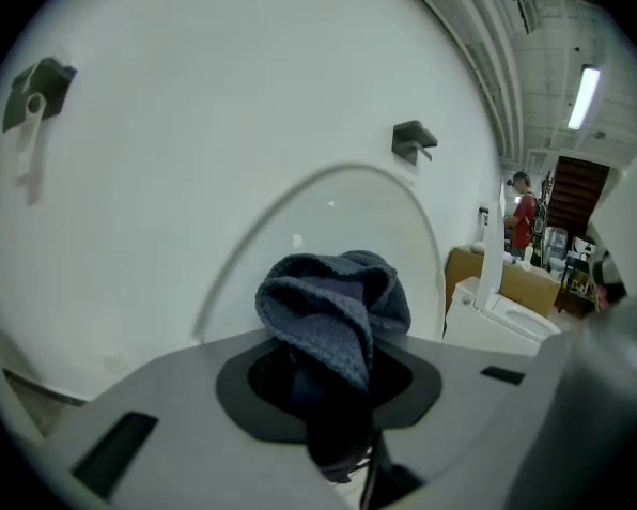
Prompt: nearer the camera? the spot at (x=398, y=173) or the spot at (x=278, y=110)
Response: spot at (x=278, y=110)

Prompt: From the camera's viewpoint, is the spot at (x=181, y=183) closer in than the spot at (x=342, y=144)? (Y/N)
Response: Y

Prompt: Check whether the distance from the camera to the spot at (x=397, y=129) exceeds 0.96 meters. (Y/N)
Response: N

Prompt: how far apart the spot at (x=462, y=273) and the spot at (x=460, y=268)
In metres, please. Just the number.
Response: 0.035

